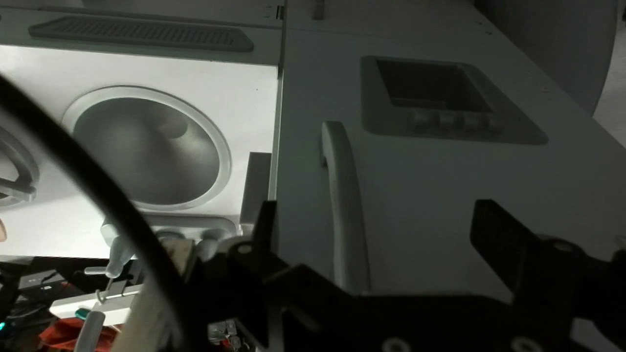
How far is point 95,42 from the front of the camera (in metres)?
0.30

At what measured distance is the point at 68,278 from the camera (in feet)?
4.43

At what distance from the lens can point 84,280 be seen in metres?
1.37

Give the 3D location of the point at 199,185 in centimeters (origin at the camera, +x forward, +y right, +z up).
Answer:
(40.2, -12.6, -1.0)

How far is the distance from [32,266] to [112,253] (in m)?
1.39

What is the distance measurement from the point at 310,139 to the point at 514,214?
12.9cm

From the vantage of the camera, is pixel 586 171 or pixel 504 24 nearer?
pixel 586 171

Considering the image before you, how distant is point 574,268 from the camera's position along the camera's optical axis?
103 millimetres

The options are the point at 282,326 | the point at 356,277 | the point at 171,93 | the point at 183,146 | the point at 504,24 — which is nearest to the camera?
the point at 282,326

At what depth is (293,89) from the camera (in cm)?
28.0

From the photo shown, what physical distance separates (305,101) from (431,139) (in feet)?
0.31

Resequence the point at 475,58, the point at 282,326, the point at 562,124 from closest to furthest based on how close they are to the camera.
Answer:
the point at 282,326 < the point at 562,124 < the point at 475,58

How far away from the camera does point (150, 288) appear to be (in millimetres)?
91

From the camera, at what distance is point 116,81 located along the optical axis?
30.8cm

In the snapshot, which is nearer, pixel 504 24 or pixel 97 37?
pixel 97 37

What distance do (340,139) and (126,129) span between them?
27.1 centimetres

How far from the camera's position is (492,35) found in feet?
1.32

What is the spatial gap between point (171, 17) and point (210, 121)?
0.11 meters

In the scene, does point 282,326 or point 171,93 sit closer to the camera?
point 282,326

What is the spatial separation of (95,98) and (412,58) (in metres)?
0.29

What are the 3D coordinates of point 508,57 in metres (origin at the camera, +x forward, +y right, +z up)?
(0.362, 0.198, 0.120)

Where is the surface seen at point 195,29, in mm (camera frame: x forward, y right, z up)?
(337, -110, 138)

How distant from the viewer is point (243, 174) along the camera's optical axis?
38.7 centimetres
